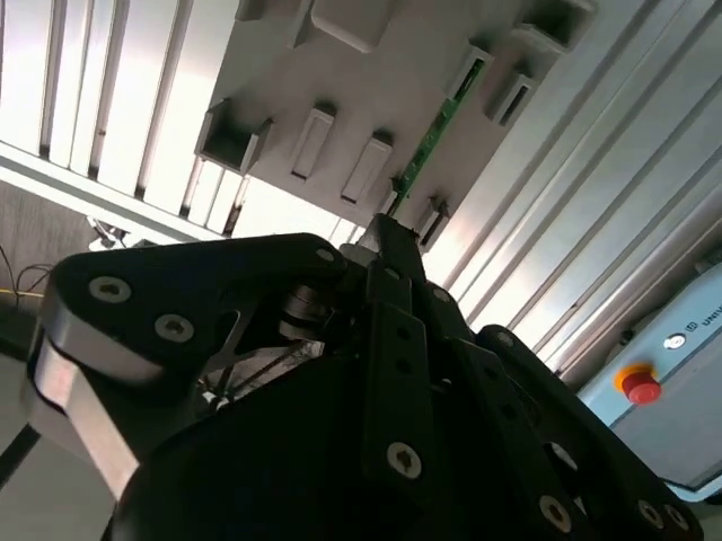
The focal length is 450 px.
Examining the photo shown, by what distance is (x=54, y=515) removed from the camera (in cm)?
136.8

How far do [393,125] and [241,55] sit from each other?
0.385 ft

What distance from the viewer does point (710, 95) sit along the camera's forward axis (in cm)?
31.6

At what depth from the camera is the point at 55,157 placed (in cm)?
36.4

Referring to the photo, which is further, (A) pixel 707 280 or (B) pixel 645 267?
(B) pixel 645 267

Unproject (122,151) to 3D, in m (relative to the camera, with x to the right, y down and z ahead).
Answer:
(-0.192, -0.094, 0.359)

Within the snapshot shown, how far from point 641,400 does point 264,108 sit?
1.323 feet

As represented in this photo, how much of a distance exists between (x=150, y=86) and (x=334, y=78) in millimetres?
140

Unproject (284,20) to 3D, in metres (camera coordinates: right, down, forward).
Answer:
(-0.050, -0.166, 0.298)

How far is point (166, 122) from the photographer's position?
0.345 meters

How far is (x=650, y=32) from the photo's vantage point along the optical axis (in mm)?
298

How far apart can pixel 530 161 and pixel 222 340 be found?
31.4cm

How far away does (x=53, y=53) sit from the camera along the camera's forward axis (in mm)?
324

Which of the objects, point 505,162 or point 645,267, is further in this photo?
point 645,267

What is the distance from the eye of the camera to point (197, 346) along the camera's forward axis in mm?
74

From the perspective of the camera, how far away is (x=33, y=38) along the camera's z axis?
1.043 feet

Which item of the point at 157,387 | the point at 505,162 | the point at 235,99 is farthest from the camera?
the point at 505,162

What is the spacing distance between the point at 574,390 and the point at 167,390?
0.487 metres

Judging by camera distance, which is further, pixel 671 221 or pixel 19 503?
pixel 19 503

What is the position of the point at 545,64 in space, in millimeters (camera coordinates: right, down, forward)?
(128, -139, 305)

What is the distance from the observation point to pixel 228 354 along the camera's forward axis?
0.101 m

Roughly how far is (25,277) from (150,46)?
4.851 feet

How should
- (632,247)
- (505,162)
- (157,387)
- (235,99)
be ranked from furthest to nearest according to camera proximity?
(632,247) > (505,162) > (235,99) > (157,387)
